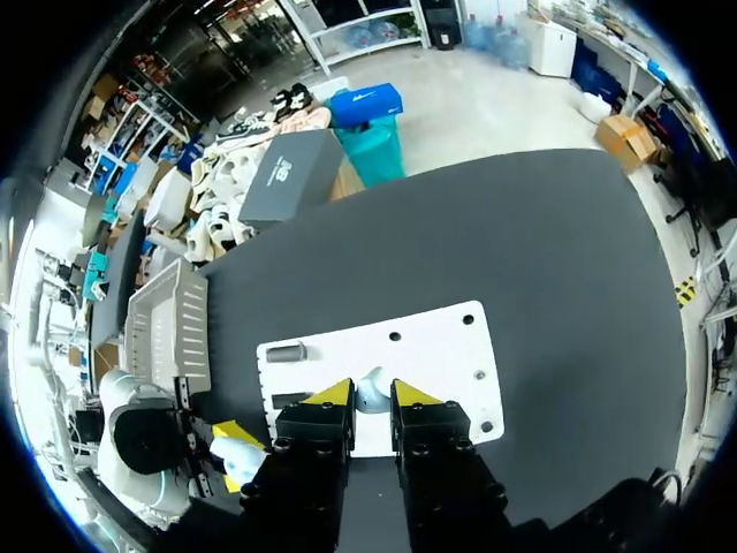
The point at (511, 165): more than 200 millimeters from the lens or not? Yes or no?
yes
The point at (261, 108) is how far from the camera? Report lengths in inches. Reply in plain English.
The point at (261, 108) appears at a camera distance of 79.2 inches.
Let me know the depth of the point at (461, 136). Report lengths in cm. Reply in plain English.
From the lens, the point at (461, 136) is about 120.1 centimeters away.
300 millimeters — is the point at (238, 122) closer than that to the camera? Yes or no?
no
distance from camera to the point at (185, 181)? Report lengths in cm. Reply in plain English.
In camera coordinates, the point at (185, 181) has a depth of 120.8 centimeters.
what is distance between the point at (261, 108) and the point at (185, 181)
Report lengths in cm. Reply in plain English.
The point at (185, 181) lies at a distance from the point at (261, 108) of about 155.2 centimeters.
